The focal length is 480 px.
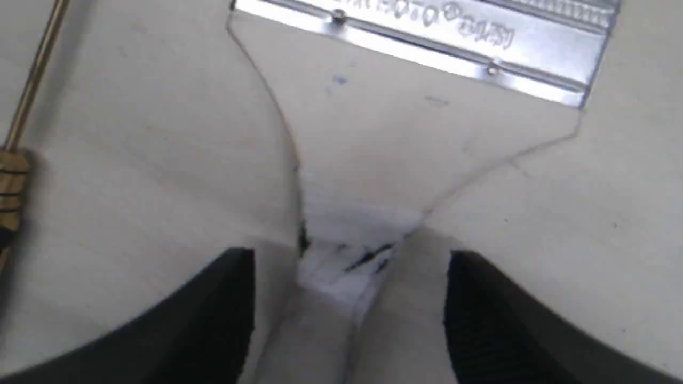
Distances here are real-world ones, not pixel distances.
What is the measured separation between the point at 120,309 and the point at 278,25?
3.63 inches

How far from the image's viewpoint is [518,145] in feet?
0.42

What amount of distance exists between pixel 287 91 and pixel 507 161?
62mm

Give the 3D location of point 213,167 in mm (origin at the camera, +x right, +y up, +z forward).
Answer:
(-36, 4, 134)

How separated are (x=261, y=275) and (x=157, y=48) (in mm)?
69

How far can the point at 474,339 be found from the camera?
9.8 cm

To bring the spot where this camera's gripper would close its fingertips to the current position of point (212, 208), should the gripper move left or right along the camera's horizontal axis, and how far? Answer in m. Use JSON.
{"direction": "left", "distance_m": 0.039}

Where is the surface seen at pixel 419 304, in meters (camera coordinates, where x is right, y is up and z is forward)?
(0.021, -0.034, 0.133)

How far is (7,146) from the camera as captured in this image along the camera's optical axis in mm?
132

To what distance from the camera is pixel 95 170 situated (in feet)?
0.45

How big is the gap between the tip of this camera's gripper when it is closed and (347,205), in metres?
0.02

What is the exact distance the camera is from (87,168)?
136 mm

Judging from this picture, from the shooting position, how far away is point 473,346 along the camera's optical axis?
9.9cm

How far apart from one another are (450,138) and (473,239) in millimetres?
28

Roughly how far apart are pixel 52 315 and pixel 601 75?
16.7 cm

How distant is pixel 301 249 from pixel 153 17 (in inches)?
2.98

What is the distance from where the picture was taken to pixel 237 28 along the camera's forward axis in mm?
130

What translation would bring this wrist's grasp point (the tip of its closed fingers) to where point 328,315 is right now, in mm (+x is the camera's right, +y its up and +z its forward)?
(-6, -10, 9)

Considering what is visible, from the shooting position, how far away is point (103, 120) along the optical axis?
0.14 meters

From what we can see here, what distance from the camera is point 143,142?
0.441ft

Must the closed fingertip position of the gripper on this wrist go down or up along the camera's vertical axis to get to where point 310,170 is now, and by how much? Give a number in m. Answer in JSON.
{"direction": "up", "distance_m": 0.029}

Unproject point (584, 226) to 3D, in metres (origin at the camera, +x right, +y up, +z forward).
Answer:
(0.065, -0.012, 0.128)
